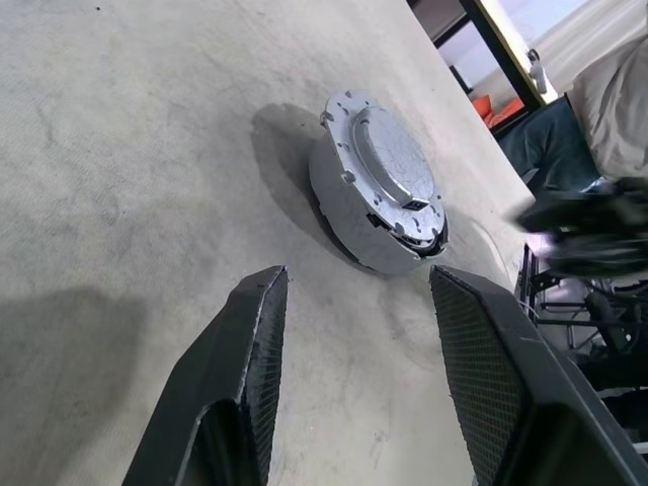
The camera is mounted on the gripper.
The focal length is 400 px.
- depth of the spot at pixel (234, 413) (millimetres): 62
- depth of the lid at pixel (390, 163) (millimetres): 187
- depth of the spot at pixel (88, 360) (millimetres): 90
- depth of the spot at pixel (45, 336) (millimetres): 88
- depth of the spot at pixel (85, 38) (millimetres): 134
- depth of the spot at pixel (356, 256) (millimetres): 189
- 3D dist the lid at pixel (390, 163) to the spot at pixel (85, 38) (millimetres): 129
